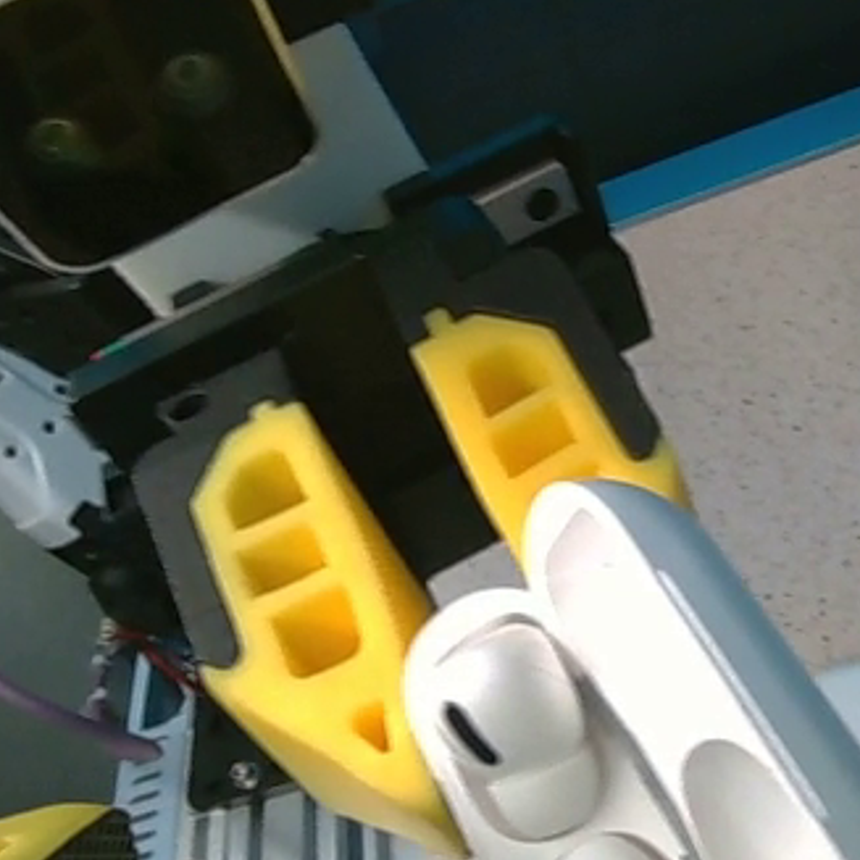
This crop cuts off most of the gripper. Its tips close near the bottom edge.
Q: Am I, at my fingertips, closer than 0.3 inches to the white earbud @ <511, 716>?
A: no
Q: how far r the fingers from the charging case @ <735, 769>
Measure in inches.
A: approx. 0.6 inches
